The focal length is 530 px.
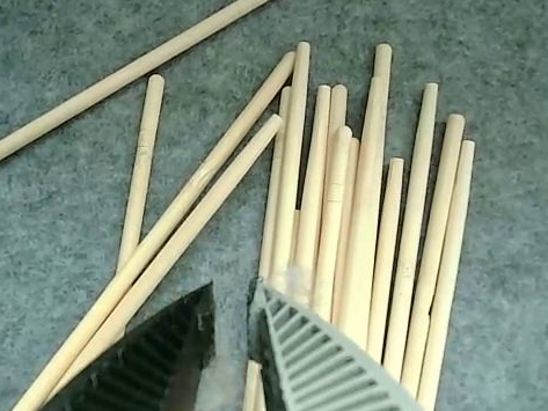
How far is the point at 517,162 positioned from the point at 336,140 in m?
0.064

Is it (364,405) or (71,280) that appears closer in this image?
(364,405)

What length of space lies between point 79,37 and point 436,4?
0.122 m

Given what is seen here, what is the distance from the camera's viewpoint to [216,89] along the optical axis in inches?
6.89

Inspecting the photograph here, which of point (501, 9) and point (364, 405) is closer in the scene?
point (364, 405)

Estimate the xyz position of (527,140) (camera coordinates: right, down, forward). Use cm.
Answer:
(8.5, -2.2, 18.6)

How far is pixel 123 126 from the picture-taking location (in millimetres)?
169

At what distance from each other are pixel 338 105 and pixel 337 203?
0.033 metres

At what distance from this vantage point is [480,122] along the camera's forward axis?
18.4 cm

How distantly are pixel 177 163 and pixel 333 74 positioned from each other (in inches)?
2.37

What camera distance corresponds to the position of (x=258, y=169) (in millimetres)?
171

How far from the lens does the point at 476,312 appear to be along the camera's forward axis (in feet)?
0.573

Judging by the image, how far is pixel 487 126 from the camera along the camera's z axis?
0.184 meters

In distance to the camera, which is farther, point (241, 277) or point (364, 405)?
point (241, 277)

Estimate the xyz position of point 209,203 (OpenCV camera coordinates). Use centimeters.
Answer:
(-1.9, -0.1, 15.7)

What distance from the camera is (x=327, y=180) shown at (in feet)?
0.554

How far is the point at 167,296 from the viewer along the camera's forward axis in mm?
163

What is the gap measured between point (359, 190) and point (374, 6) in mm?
67

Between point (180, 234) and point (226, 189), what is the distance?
0.064 feet

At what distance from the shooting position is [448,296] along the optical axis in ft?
0.556

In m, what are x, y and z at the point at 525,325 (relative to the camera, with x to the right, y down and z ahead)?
(0.080, 0.039, 0.176)
